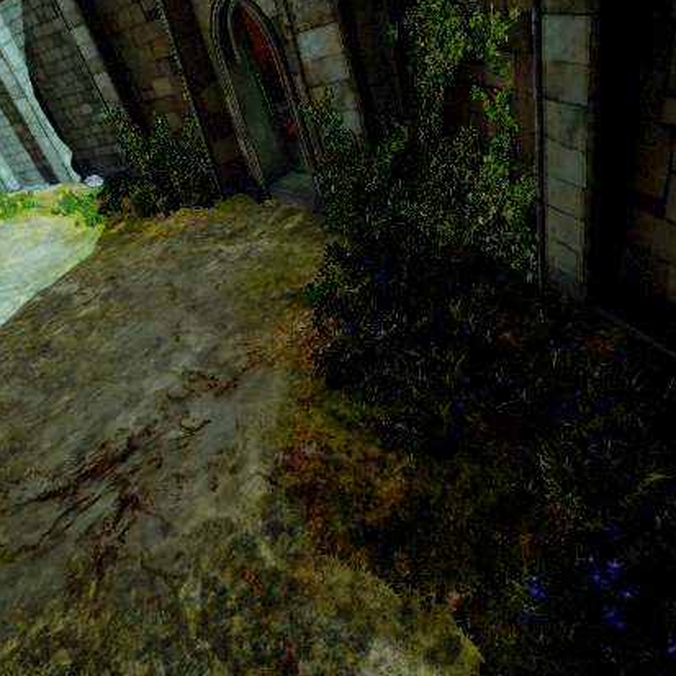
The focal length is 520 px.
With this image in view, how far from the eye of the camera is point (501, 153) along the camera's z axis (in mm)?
6908

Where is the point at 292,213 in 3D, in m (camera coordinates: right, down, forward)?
(-0.95, -2.54, 10.32)

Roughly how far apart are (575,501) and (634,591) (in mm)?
758

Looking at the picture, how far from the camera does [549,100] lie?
16.5 feet

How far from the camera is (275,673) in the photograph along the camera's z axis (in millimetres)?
4317

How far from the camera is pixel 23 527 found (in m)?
5.91

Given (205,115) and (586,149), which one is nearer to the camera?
(586,149)

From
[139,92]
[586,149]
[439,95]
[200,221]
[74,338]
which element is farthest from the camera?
[139,92]

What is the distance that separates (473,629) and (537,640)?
428 mm

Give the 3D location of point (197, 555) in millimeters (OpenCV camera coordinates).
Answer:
(-1391, 2080, 5220)

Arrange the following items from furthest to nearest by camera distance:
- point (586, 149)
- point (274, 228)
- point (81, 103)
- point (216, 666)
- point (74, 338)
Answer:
1. point (81, 103)
2. point (274, 228)
3. point (74, 338)
4. point (586, 149)
5. point (216, 666)

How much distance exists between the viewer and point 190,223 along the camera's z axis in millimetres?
11181

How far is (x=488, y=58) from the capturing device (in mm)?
6292

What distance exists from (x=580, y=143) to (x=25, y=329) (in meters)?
9.49

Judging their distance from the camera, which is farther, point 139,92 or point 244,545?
point 139,92

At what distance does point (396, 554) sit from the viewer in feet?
15.5

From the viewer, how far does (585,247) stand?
5.51 meters

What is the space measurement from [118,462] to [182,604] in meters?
2.18

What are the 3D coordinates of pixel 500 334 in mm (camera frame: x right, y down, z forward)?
(1782, -76, 6112)

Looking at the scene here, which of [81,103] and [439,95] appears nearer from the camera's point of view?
[439,95]

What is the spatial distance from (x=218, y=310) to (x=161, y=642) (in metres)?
4.71

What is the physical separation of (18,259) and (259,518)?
35.3 ft

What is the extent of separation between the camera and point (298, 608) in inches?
182
